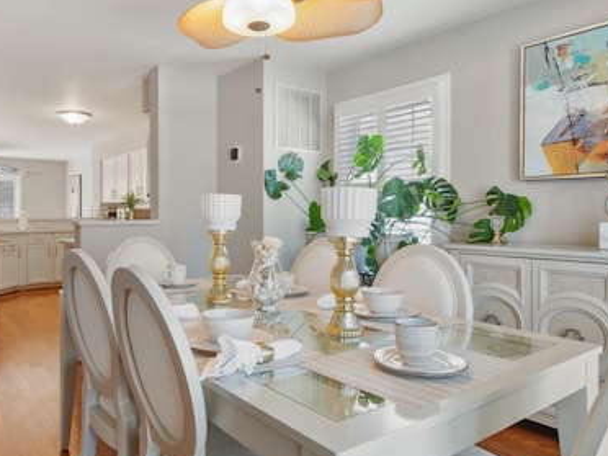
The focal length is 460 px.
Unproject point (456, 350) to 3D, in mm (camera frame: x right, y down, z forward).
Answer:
(422, 348, 1417)

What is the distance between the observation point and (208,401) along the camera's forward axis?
1.11 meters

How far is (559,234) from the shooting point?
2904 millimetres

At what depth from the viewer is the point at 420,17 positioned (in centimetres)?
306

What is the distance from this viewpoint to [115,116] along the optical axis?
19.0ft

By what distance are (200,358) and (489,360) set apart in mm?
772

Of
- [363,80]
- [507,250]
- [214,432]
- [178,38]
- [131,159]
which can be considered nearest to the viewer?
[214,432]

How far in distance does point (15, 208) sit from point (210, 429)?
396 inches

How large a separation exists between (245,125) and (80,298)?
2622 mm

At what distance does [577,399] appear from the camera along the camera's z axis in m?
1.49

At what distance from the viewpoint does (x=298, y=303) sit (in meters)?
2.00

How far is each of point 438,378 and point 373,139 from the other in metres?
2.48

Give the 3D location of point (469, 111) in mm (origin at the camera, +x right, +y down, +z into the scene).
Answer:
(1066, -773, 3245)

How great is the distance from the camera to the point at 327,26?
1991mm

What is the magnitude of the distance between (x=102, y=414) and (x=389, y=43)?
10.2 ft

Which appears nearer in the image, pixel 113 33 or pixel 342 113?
pixel 113 33

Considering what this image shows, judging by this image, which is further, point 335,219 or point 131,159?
point 131,159

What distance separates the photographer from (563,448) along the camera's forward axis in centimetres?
155

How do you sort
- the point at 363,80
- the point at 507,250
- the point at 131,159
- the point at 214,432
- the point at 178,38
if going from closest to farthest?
the point at 214,432
the point at 507,250
the point at 178,38
the point at 363,80
the point at 131,159

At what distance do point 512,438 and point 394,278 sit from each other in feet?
3.86

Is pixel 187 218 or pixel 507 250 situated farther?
pixel 187 218

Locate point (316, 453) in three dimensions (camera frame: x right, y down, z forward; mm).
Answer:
(15, 391, 830)

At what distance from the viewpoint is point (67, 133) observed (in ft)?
22.3
